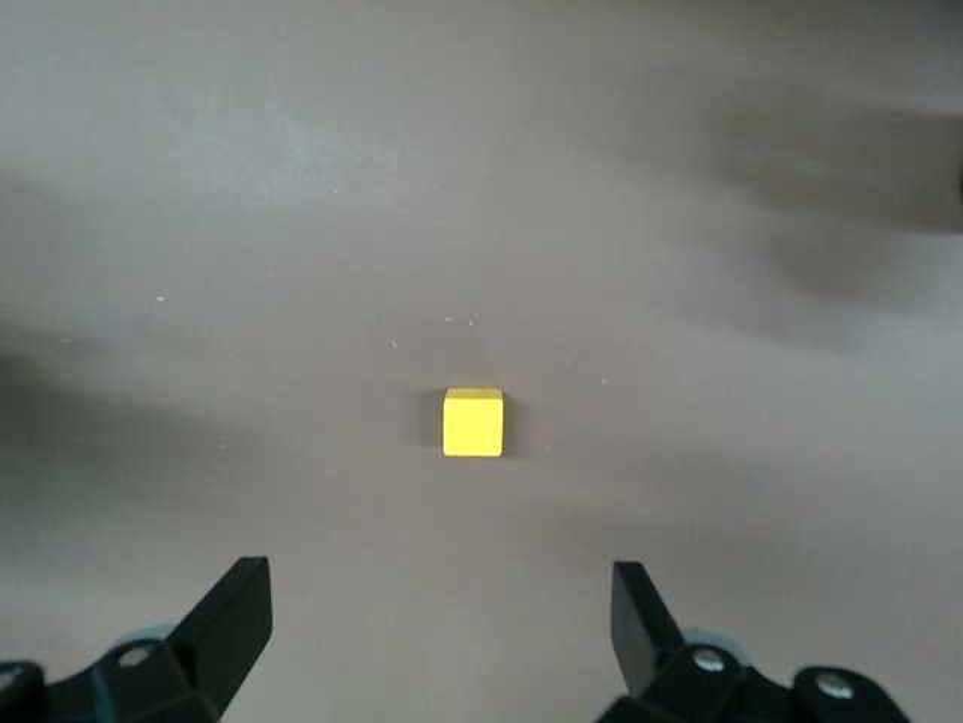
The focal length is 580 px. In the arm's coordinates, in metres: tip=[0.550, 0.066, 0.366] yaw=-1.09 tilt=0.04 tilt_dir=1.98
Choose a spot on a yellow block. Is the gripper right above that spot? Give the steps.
Yellow block: pixel (473, 422)
Going straight down, the gripper lands at: (487, 383)
Gap right in the picture ~ -0.011 m
Gap up in the picture ~ -0.025 m
Picture right, in the arm's axes = (cos(yaw), sin(yaw)) = (cos(-1.09), sin(-1.09)) = (0.462, -0.887)
Picture up, in the arm's axes = (-sin(yaw), cos(yaw)) = (0.887, 0.462)
Move = gap right * picture right + gap up * picture up = -0.011 * (0.462, -0.887) + (-0.025) * (0.887, 0.462) = (-0.027, -0.002) m
Target = tip + move = (0.550, 0.066) + (-0.027, -0.002) = (0.523, 0.064) m
Length of the move = sqrt((-0.027)**2 + (-0.002)**2) = 0.027 m
Lined up (within 0.02 m)? 0.027 >= 0.02, so no
